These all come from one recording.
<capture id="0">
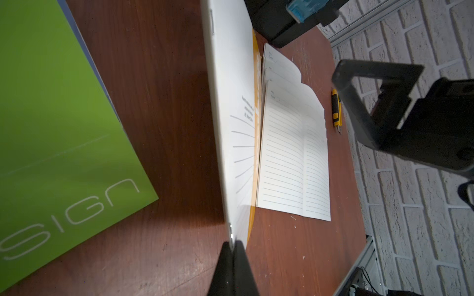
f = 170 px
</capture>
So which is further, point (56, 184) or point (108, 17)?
My answer is point (108, 17).
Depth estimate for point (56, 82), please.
Roughly 0.107 meters from the viewpoint.
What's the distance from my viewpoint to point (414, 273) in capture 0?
Estimated at 0.528 meters.
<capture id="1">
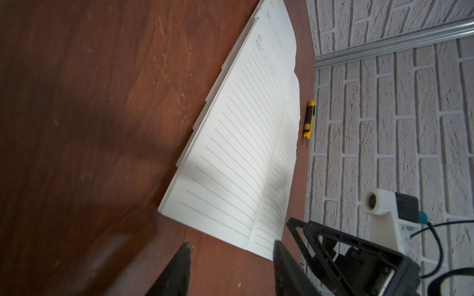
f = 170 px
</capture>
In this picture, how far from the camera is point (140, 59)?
The depth is 0.090 meters.
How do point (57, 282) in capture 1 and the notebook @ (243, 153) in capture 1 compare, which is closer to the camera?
Point (57, 282) in capture 1, I think.
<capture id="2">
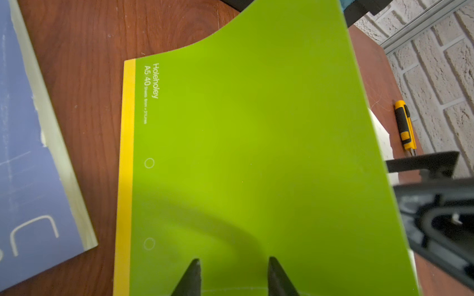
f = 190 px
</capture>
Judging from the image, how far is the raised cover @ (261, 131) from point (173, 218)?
It comes to 0.075 meters.
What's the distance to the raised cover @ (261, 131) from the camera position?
0.109 meters from the camera.
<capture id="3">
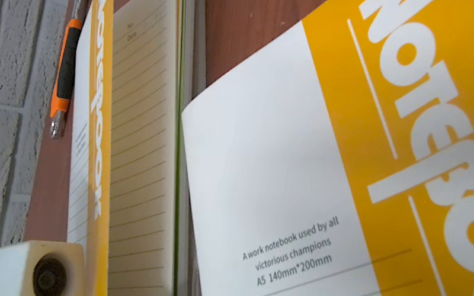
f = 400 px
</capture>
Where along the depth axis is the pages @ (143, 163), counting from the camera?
0.224 meters, roughly.
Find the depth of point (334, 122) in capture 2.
Depth: 0.088 meters.
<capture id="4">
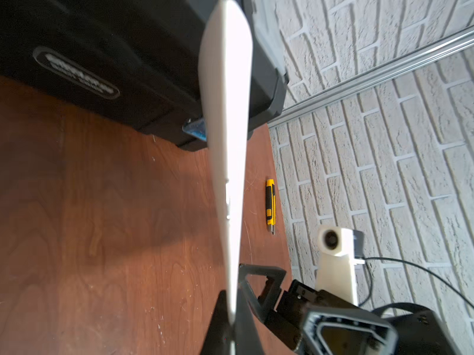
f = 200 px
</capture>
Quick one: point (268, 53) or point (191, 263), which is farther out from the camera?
Point (191, 263) is deeper.
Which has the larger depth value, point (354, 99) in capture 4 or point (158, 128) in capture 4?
I'd go with point (354, 99) in capture 4.
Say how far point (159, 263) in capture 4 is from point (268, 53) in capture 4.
Estimated: 0.264 meters.
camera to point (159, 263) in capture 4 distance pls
0.254 meters or so.
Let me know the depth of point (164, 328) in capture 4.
About 0.241 meters.
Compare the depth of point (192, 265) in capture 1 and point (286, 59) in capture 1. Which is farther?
Point (286, 59) in capture 1 is the farther one.
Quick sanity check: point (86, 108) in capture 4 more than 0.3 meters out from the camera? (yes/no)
No.
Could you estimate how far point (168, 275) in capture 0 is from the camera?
Roughly 0.155 meters from the viewpoint.
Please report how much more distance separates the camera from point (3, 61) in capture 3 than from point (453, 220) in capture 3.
Something like 0.458 meters.
